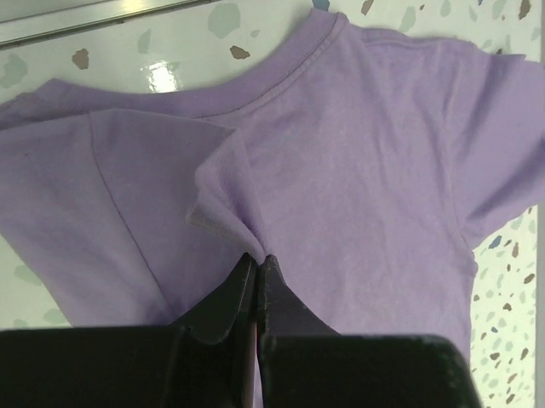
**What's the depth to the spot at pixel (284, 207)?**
Depth: 262 mm.

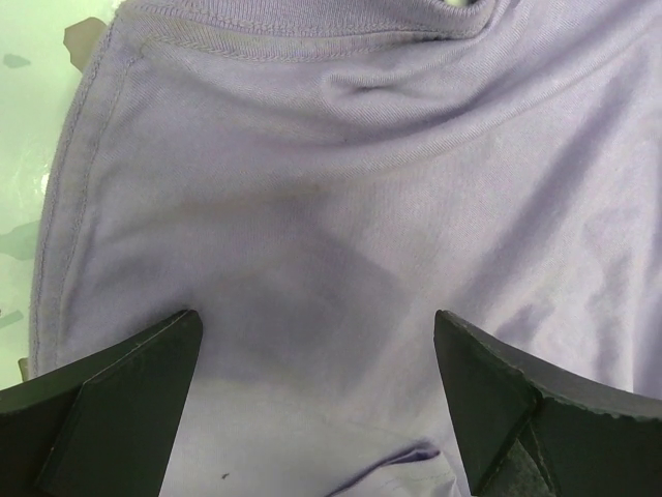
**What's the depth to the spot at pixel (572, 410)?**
Depth: 64 mm.

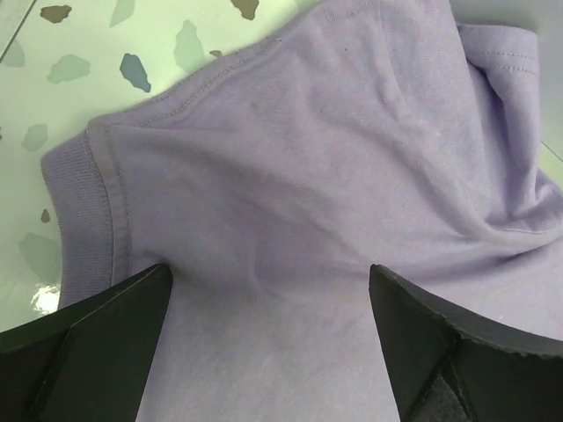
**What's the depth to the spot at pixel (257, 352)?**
Depth: 169 mm.

